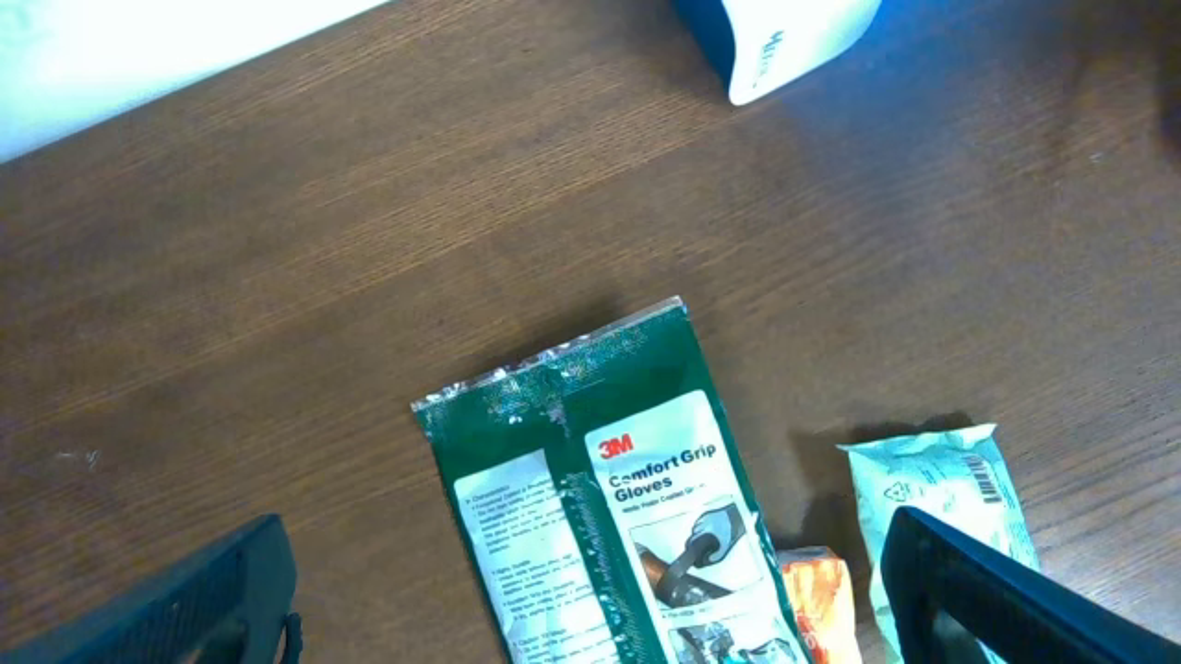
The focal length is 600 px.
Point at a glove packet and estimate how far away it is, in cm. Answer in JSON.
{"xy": [613, 532], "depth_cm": 27.1}
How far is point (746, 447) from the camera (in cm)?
30.3
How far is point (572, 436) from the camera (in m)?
0.279
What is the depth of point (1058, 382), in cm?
30.7
